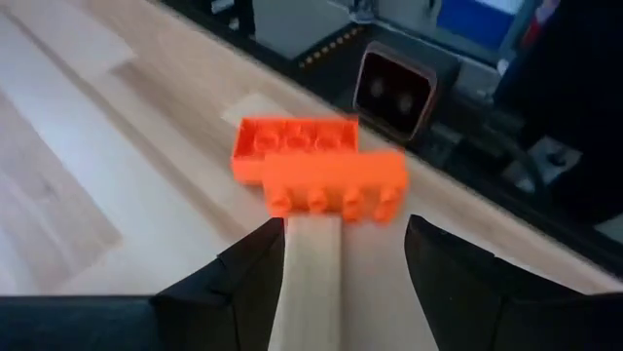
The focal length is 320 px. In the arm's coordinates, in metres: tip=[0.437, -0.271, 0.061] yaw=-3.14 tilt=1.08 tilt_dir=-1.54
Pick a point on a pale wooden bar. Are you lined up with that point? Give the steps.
Pale wooden bar: pixel (311, 283)
Going straight down, the gripper lands at: (342, 285)
Offset right in the picture ~ -0.014 m
Offset up in the picture ~ 0.000 m
Picture right, in the arm's axes = (cos(yaw), sin(yaw)) = (cos(-3.14), sin(-3.14)) = (-1.000, -0.002)
Picture up, in the arm's axes = (-sin(yaw), cos(yaw)) = (0.002, -1.000)
Move = offset right * picture right + offset up * picture up = -0.014 * (-1.000, -0.002) + 0.000 * (0.002, -1.000) = (0.014, 0.000) m
New position = tip + move = (0.437, -0.271) + (0.014, 0.000) = (0.451, -0.271) m
Distance to move = sqrt(0.014**2 + 0.000**2) = 0.014 m
Lined up (within 0.02 m)? 0.014 < 0.02, so yes
